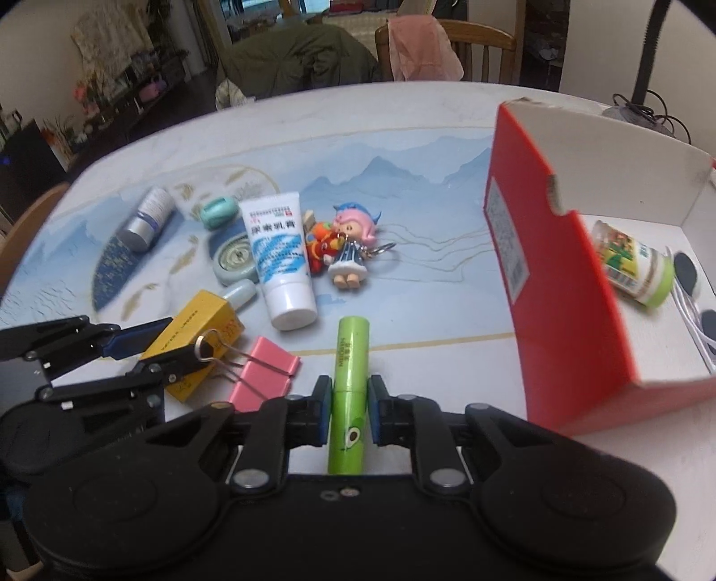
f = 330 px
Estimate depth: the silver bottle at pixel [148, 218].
Its depth is about 297 mm.
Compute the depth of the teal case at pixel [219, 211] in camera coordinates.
300 mm from the camera.
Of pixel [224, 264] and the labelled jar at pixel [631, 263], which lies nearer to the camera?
The nearer one is the labelled jar at pixel [631, 263].
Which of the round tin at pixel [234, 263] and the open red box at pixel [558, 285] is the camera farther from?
Looks like the round tin.
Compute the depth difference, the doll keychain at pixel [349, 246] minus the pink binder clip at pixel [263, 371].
by 36 mm
